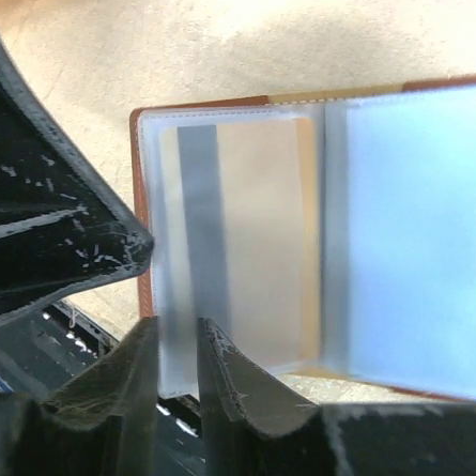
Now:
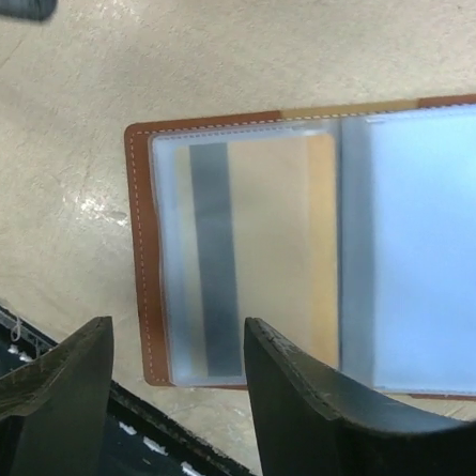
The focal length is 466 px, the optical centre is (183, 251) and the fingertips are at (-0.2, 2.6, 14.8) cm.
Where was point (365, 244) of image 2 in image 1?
[343, 234]
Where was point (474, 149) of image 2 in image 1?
[458, 136]
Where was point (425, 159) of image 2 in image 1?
[406, 143]
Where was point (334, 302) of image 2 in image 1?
[315, 293]
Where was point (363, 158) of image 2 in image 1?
[342, 145]
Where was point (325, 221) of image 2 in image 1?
[304, 210]
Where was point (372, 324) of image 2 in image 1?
[349, 318]
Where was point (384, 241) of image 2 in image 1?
[360, 231]
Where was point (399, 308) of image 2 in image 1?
[378, 299]
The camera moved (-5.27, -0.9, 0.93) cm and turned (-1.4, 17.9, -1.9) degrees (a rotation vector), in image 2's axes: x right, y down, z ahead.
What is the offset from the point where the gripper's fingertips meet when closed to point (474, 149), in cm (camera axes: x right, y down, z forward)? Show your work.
Match in image 1: (458, 136)
Lens distortion: small
Without the rotation = (458, 136) rotated by (1.4, -17.9, 1.9) degrees = (292, 144)
Shift in x = 292 - 474 = -182 px
Pixels from centre = 292 - 183 = 109 px
Depth = (focal length · move right - pixels from centre · move ahead) / shift = (466 · (-5.27) - 109 · 0.93) / (-182) = (-2455.82 - 101.37) / (-182) = -2557.19 / (-182) = 14.1 cm
Right of the camera = (x - centre x) · depth / focal length = (474 - 183) · 14.1 / 466 = 8.8 cm
Down from the camera = (y - centre y) · depth / focal length = (149 - 251) · 14.1 / 466 = -3.1 cm
Offset = (right, down, depth) - fingertips = (8.8, -3.1, 14.1) - (-0.2, 2.6, 14.8) = (9.0, -5.7, -0.7) cm
Would closing now pinch that exact spot? no
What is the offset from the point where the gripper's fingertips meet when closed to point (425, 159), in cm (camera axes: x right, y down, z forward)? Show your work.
Match in image 1: (406, 143)
Lens distortion: small
Without the rotation = (406, 143) rotated by (1.4, -17.9, 1.9) degrees = (250, 146)
Shift in x = 250 - 425 = -175 px
Pixels from centre = 250 - 183 = 67 px
Depth = (focal length · move right - pixels from centre · move ahead) / shift = (466 · (-5.27) - 67 · 0.93) / (-175) = (-2455.82 - 62.31) / (-175) = -2518.13 / (-175) = 14.4 cm
Right of the camera = (x - centre x) · depth / focal length = (425 - 183) · 14.4 / 466 = 7.5 cm
Down from the camera = (y - centre y) · depth / focal length = (159 - 251) · 14.4 / 466 = -2.8 cm
Offset = (right, down, depth) - fingertips = (7.5, -2.8, 14.4) - (-0.2, 2.6, 14.8) = (7.7, -5.4, -0.4) cm
Would closing now pinch that exact spot? no
